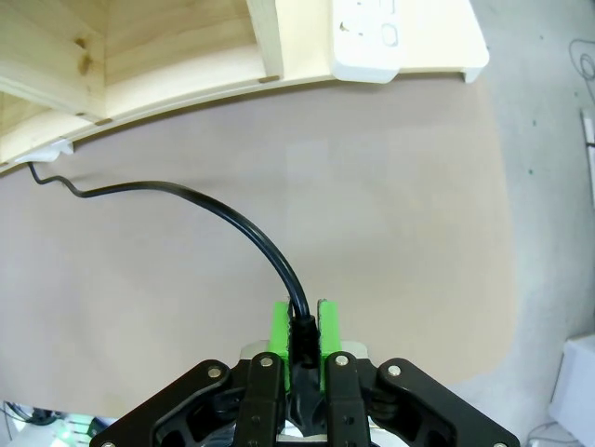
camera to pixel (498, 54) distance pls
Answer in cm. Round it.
125 centimeters
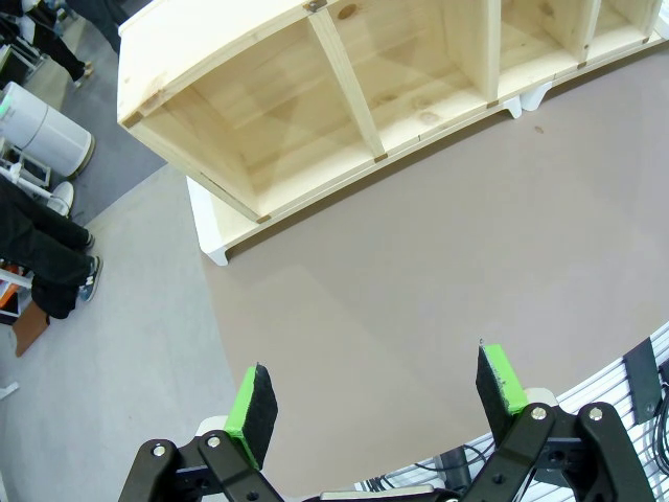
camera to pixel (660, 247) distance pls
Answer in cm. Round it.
41 centimeters
